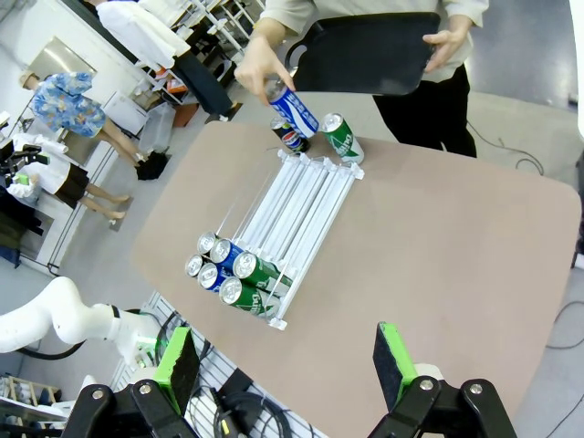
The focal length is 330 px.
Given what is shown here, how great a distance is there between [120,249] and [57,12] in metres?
2.874

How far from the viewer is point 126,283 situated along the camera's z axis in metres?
2.533

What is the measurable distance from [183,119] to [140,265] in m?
2.462

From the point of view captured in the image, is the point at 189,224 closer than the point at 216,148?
Yes

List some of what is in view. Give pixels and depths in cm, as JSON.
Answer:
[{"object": "rack", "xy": [307, 213], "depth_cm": 74.0}]

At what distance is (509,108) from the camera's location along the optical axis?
1.489 meters

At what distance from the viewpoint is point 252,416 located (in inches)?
29.23

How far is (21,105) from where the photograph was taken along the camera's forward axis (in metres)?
2.561

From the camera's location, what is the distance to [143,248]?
3.457 feet

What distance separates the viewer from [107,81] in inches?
129.26

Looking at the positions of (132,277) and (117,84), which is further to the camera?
(117,84)

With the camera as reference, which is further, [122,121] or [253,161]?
[122,121]

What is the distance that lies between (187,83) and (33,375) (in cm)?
407.1

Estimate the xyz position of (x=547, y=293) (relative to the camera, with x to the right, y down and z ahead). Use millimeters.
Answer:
(415, 108, 421)

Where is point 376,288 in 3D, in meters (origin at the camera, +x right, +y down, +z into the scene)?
(0.154, 0.113, 0.590)

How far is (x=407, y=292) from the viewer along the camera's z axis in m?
0.557

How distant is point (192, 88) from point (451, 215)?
8.006ft

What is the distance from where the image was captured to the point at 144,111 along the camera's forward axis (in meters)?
3.309
